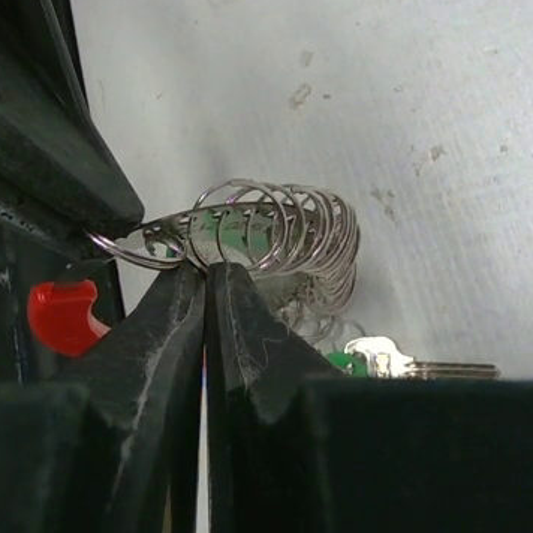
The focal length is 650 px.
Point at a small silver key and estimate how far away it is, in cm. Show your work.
Location: (391, 355)
Opposite edges: (346, 352), (499, 371)
Span in the image = √((499 - 346)² + (371 - 352)²) = 154 px
Real span ≈ 5.2 cm
Distance = focal length × real span / span in the image = 650 × 5.2 / 154 = 21.9 cm
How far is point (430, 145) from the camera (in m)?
0.243
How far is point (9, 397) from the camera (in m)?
0.036
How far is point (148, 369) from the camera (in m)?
0.084
